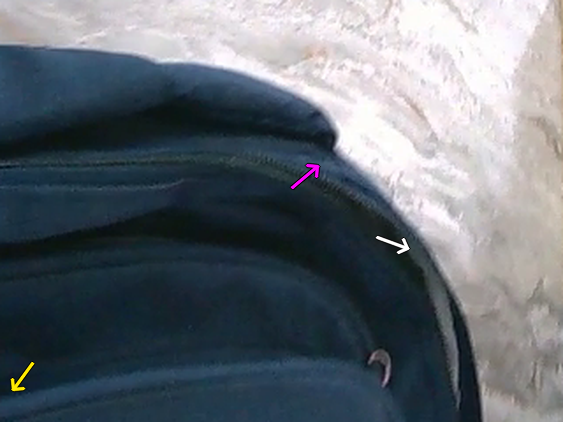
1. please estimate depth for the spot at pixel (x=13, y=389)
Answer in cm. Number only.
17.7
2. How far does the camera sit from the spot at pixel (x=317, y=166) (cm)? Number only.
20.6
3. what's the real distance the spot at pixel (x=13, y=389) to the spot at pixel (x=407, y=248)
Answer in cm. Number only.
12.5
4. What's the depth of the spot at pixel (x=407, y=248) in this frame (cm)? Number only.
22.9
